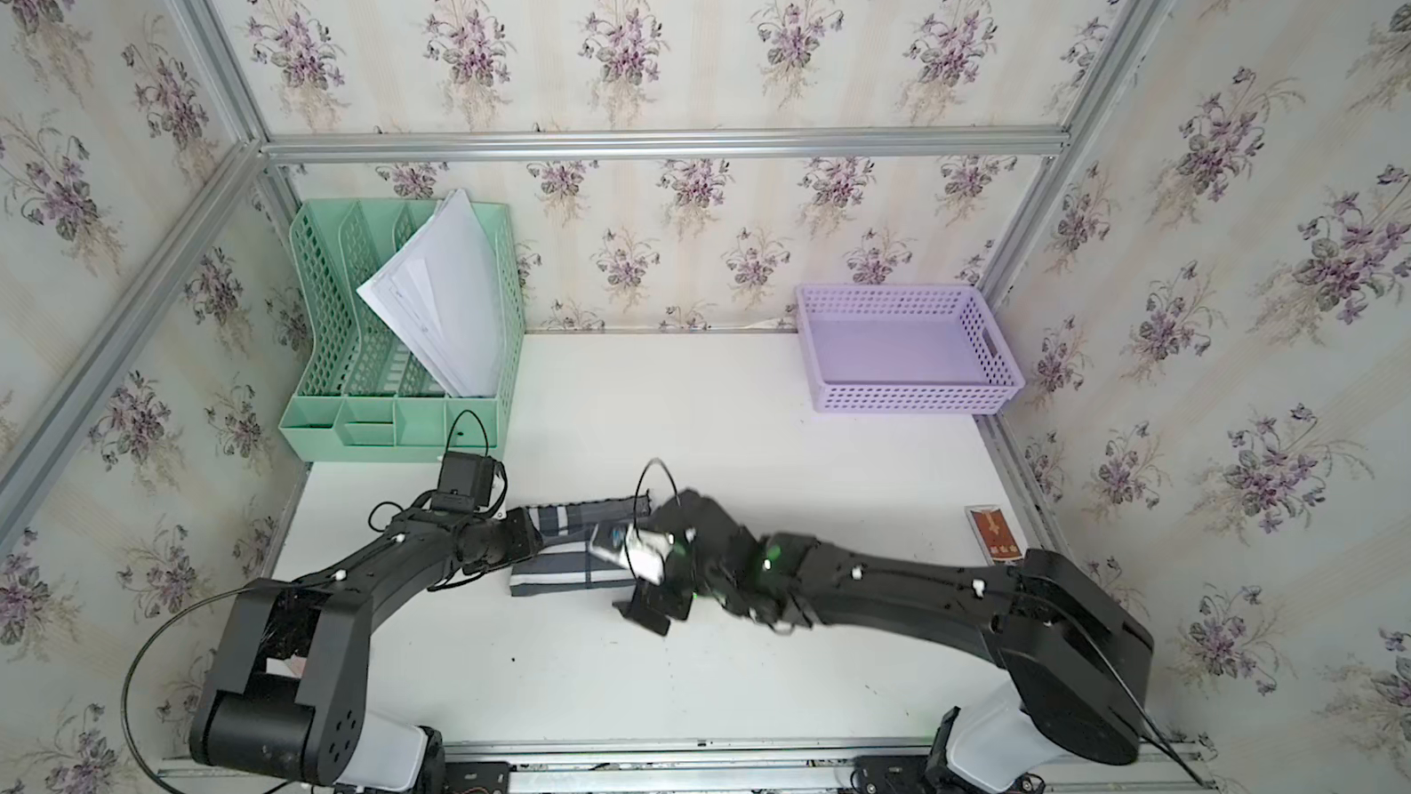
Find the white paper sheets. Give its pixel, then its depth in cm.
(436, 289), 97.0 cm
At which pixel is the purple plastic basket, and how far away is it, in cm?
(868, 348), 123.5 cm
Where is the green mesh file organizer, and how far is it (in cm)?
(366, 391), 110.1 cm
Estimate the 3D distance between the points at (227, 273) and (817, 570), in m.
0.879
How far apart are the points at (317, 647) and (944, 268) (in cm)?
114.2
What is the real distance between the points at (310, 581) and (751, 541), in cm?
40.2
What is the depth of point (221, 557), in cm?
84.3
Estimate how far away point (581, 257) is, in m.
1.154
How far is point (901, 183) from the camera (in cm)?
106.0
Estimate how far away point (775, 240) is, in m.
1.141
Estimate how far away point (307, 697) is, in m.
0.437
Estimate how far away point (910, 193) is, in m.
1.070
